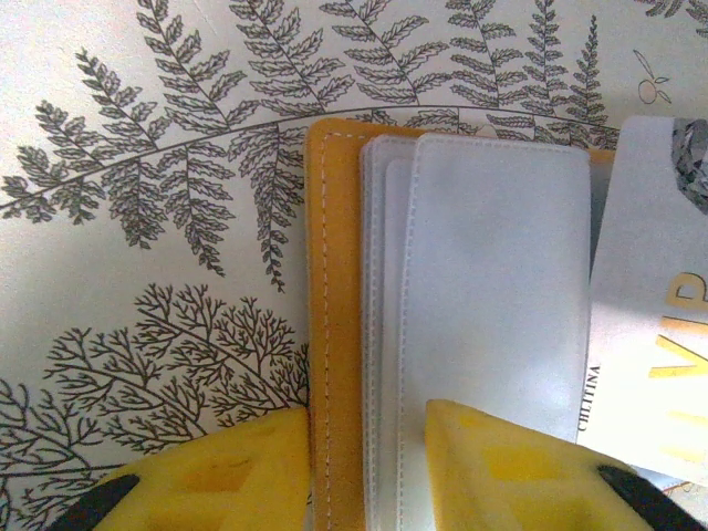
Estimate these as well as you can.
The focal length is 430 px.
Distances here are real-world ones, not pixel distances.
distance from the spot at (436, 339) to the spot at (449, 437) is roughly 2 cm
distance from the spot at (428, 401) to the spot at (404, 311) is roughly 2 cm
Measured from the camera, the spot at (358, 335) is 9 cm away.
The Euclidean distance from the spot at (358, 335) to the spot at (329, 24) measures 7 cm.
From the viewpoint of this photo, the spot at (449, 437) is 7 cm away.
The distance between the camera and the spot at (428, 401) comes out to 9 cm.
